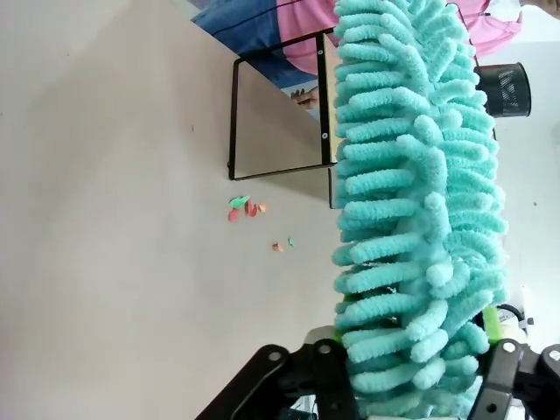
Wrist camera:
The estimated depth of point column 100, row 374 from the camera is 29.3 cm.
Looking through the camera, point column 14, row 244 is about 21.5 cm away.
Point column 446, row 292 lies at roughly 9.4 cm from the camera.
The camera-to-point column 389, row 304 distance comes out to 10.0 cm.
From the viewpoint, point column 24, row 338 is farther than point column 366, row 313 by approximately 10.9 cm.
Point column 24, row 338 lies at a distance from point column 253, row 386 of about 27.3 cm.
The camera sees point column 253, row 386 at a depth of 8.6 cm.
